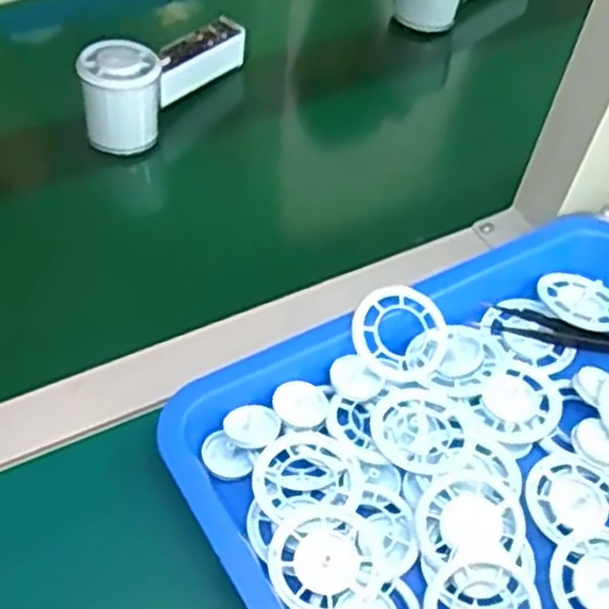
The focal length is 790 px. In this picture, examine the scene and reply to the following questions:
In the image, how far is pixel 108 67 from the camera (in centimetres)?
56.9

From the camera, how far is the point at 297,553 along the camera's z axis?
1.261 feet

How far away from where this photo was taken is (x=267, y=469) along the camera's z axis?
41.5 cm

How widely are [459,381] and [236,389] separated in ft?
0.428

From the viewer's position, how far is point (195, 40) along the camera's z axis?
0.641 metres

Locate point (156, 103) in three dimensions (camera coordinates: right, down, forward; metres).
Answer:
(-0.108, -0.141, 0.594)

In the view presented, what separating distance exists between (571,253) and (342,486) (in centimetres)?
22.6

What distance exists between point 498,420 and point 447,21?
0.405 metres

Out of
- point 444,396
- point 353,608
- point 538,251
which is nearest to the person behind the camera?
point 353,608

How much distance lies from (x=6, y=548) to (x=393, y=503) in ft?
0.677

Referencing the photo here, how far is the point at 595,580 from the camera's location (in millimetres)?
394

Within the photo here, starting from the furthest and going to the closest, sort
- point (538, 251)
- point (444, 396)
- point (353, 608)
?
point (538, 251), point (444, 396), point (353, 608)

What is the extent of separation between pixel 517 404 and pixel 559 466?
0.143 ft

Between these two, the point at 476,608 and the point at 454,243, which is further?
the point at 454,243

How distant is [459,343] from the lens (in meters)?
0.475

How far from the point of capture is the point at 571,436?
0.448 m

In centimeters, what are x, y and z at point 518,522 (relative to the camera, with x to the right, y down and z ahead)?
(11.1, 11.4, 40.5)

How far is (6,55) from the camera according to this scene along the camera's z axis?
822 millimetres

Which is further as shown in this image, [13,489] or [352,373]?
[352,373]

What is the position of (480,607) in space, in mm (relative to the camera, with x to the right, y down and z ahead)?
(89, 153, 384)

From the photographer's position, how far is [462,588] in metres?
0.378

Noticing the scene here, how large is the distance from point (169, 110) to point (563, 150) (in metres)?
0.289

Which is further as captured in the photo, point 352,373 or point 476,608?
point 352,373
